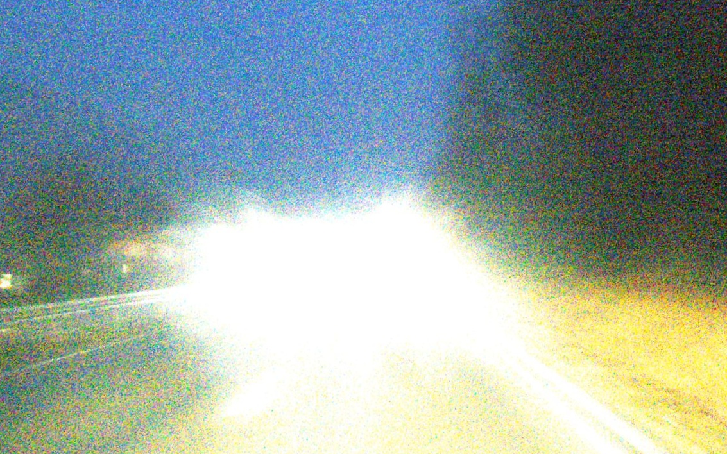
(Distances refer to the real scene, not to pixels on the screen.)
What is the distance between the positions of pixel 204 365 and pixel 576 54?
1591 cm

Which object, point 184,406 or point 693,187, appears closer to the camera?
point 184,406

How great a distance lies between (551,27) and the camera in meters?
25.1

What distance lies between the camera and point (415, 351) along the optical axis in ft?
60.2

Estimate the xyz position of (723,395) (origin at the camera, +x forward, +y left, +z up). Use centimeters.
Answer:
(1086, -387, -173)

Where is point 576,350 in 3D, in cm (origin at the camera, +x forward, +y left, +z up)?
(1705, -356, -196)

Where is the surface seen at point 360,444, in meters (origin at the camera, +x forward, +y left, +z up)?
(8.80, 0.02, -1.77)

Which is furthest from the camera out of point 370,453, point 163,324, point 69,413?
point 163,324

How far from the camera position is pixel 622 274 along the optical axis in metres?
29.3

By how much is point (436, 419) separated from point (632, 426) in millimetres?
2027

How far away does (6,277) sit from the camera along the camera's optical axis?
161 ft

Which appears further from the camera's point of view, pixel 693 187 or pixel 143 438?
pixel 693 187

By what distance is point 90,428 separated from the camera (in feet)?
31.1

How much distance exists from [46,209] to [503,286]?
85.3 ft

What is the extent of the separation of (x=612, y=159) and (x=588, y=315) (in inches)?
364

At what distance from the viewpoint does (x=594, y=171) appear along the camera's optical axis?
112 feet

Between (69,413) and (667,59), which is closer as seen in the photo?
(69,413)

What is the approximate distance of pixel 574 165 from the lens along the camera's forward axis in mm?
37936

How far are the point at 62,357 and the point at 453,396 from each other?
728cm

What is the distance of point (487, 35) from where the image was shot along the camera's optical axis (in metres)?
26.5

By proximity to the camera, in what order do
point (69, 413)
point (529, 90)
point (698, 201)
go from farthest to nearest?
point (529, 90), point (698, 201), point (69, 413)

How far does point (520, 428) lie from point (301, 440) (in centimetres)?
208

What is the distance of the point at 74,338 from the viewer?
19.5 m
